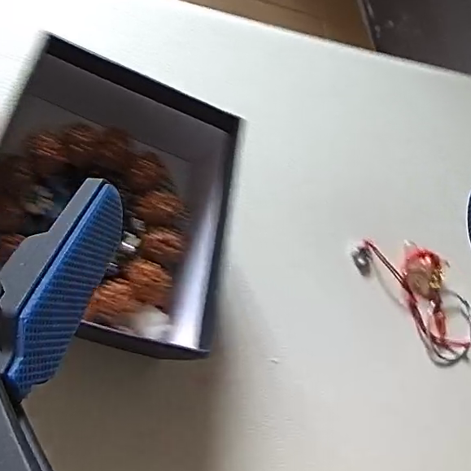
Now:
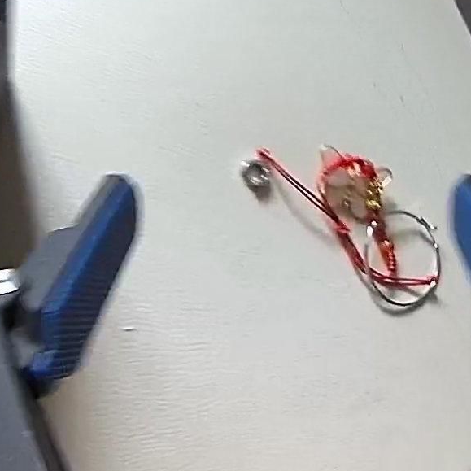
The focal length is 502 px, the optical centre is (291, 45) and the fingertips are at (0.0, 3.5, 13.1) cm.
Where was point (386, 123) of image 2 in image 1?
[447, 227]
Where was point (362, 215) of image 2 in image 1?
[427, 292]
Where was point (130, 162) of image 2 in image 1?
[275, 240]
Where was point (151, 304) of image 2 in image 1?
[288, 346]
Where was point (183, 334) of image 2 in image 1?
[307, 370]
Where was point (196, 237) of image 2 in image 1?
[320, 300]
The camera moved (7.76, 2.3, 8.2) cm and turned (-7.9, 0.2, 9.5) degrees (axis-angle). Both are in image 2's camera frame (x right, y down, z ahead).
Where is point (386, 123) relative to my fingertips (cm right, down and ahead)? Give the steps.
Match in image 1: (447, 227)
Lens distortion: too large to triangulate
Depth ≈ 27.8 cm
Right of the camera ≈ 5.4 cm
Down from the camera ≈ 4.4 cm
From the fingertips = (right, down, depth) - fingertips = (5.4, 4.4, 27.8) - (0.0, 3.5, 13.1) = (5.4, 0.9, 14.7) cm
Between the fingers? no
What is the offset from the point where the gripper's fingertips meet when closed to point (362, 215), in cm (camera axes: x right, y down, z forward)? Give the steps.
Match in image 1: (427, 292)
Lens distortion: too large to triangulate
Depth ≈ 23.9 cm
Right of the camera ≈ 3.5 cm
Down from the camera ≈ 8.4 cm
From the fingertips = (right, down, depth) - fingertips = (3.5, 8.4, 23.9) - (0.0, 3.5, 13.1) = (3.5, 4.9, 10.8) cm
Between the fingers? no
